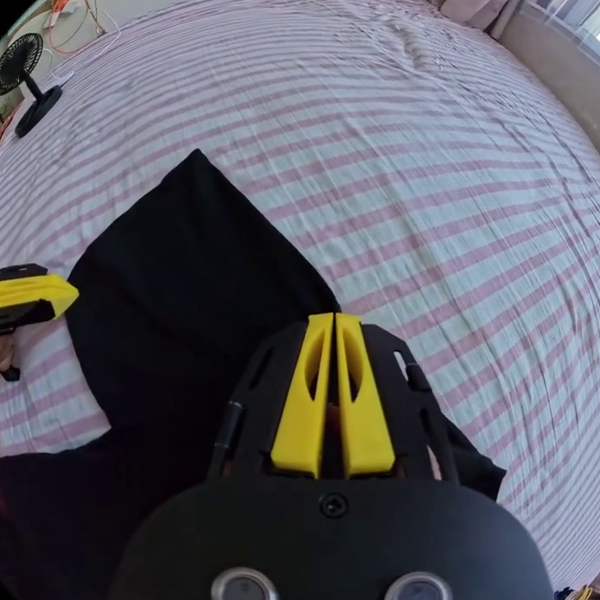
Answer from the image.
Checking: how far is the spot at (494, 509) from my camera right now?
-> 3 centimeters
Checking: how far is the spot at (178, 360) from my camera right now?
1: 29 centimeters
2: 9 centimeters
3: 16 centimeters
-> 3
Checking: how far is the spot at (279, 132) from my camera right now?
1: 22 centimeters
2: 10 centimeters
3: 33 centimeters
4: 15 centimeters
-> 1
